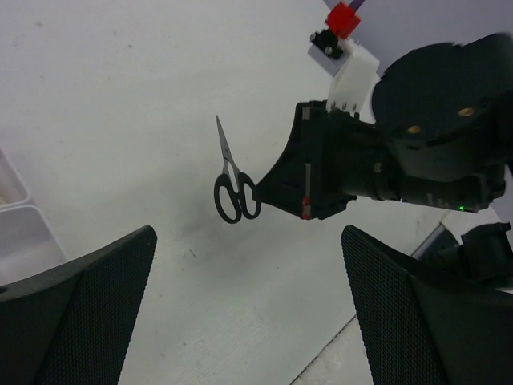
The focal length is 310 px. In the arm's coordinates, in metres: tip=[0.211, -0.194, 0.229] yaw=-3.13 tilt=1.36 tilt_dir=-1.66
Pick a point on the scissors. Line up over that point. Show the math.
Scissors: at (223, 180)
Going straight down, the gripper lands at: (158, 311)
Offset right in the picture: about 0.032 m
Offset up in the picture: about 0.119 m
Picture right, in the arm's axes = (cos(yaw), sin(yaw)) = (cos(-3.13), sin(-3.13)) = (-1.000, -0.012)
Picture up, in the arm's axes = (-sin(yaw), cos(yaw)) = (0.012, -1.000)
Move = offset right * picture right + offset up * picture up = 0.032 * (-1.000, -0.012) + 0.119 * (0.012, -1.000) = (-0.031, -0.119) m
Goal = tip + move = (0.211, -0.194) + (-0.031, -0.119) = (0.180, -0.313) m
Distance to move = sqrt((-0.031)^2 + (-0.119)^2) = 0.123 m
Lined up before the move (within 0.02 m)? 0.123 >= 0.02, so no
